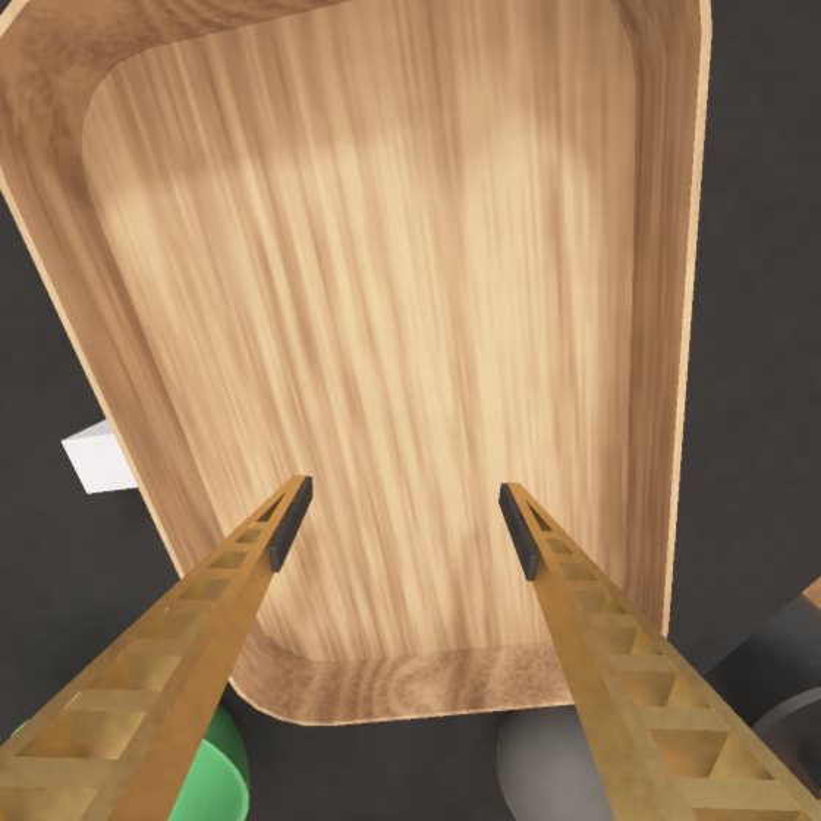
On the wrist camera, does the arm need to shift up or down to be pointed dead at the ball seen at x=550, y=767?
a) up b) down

b

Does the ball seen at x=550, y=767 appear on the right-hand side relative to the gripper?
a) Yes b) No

a

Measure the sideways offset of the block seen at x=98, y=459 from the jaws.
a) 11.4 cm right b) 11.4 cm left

b

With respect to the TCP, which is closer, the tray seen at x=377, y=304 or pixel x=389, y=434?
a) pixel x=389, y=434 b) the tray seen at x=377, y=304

a

